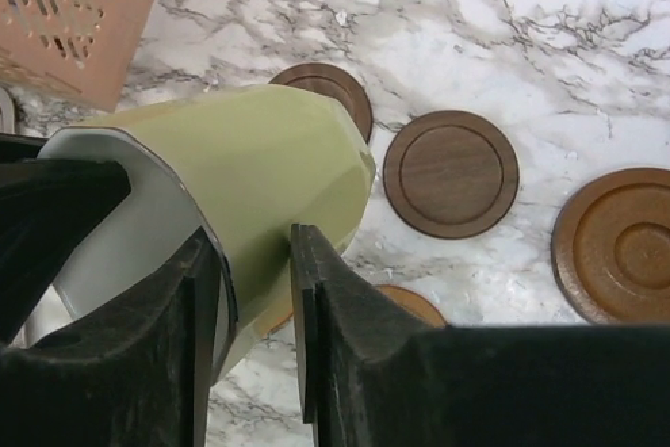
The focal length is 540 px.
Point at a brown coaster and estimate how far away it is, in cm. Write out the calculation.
Location: (450, 171)
Opposite edges: (383, 174), (517, 174)
Size in pixels = 517 - 383 = 134 px
Actual size: about 8.9 cm
Distance = focal length * actual size / size in pixels = 540 * 8.9 / 134 = 35.9 cm
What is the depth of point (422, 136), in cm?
37.4
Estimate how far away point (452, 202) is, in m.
0.362
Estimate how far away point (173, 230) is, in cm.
19.1
